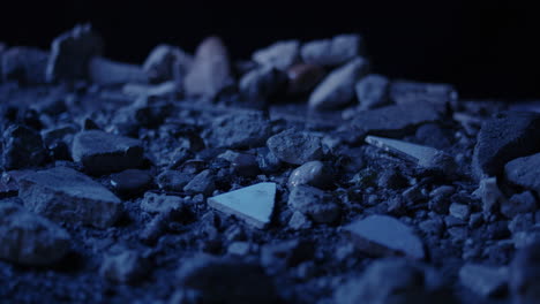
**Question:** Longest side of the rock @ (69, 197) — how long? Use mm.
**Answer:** Roughly 60 mm at its longest.

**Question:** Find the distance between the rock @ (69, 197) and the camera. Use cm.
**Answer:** Close to 39.8 cm.

